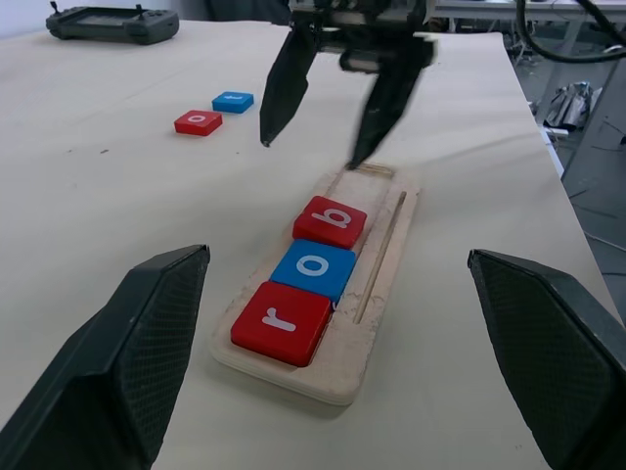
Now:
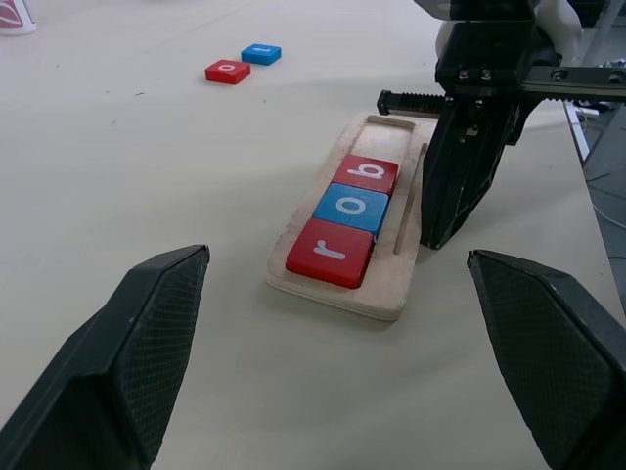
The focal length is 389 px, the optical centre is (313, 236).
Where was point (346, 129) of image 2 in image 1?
[317, 178]
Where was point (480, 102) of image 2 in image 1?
moved
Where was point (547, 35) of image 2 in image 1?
moved
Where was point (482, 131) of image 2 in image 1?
moved
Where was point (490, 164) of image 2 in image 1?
moved
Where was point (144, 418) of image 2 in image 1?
on the gripper
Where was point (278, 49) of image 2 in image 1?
[250, 96]
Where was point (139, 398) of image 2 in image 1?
on the gripper
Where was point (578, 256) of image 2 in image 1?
hidden
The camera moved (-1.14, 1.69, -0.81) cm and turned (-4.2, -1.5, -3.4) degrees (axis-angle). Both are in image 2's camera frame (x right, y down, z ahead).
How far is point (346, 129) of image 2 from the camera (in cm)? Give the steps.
In image 1: (317, 178)
Lens distortion: small
Without the rotation = (317, 178) rotated by (4.2, 1.5, 3.4) degrees = (332, 149)
Parallax in y = 149 - 129 = 20 px
Pixels from centre = 149 - 236 = -87 px
Depth = (focal length × move down - pixels from centre × move ahead) / parallax = (389 × 1.69 - (-87) × (-0.81)) / 20 = (657.41 - 70.47) / 20 = 586.94 / 20 = 29.3 cm
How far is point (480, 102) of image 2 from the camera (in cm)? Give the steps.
In image 1: it moved, so can't triangulate
Depth ≈ 18.7 cm
